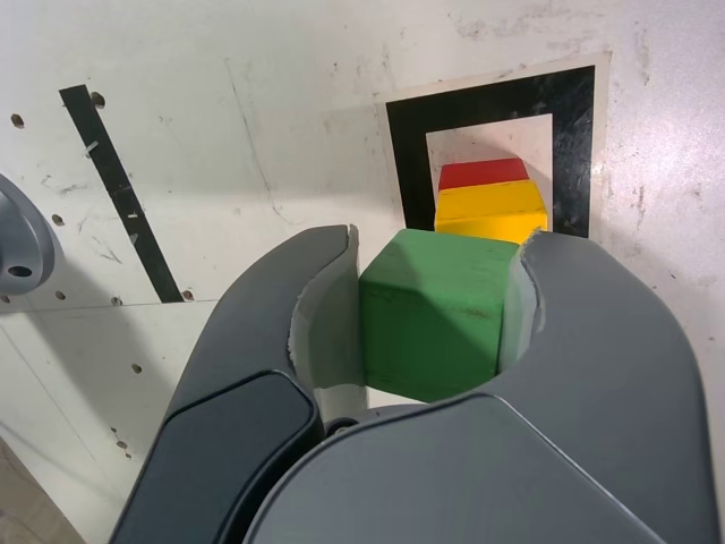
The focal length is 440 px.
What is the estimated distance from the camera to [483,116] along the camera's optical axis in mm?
219

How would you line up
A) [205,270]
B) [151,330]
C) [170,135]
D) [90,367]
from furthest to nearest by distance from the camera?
1. [90,367]
2. [151,330]
3. [205,270]
4. [170,135]

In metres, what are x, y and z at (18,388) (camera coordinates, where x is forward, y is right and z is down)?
(0.419, -0.326, 0.110)

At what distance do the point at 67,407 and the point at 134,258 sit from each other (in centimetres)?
21.3

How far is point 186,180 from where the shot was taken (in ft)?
0.890

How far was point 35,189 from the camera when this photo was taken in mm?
298

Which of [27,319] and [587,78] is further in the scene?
[27,319]

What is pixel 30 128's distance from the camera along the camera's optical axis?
27.6 cm

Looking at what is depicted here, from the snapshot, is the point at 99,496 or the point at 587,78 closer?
the point at 587,78

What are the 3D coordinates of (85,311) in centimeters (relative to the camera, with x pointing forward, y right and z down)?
(34.7, -21.7, 3.0)

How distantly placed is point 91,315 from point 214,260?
13.4 centimetres

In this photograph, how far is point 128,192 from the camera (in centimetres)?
28.4

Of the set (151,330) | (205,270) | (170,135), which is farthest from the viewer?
(151,330)

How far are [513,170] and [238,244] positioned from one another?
0.173 metres

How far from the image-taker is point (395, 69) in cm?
21.7

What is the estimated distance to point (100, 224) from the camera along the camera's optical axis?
30.2 centimetres

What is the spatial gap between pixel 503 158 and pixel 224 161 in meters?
0.157

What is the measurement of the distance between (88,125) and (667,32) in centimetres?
30.7

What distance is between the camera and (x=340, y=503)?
0.052 meters

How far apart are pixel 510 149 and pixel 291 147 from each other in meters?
0.117

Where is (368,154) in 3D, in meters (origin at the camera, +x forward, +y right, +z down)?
(0.240, 0.005, -0.064)

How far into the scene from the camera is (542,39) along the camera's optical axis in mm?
198

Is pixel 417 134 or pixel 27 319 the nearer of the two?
pixel 417 134
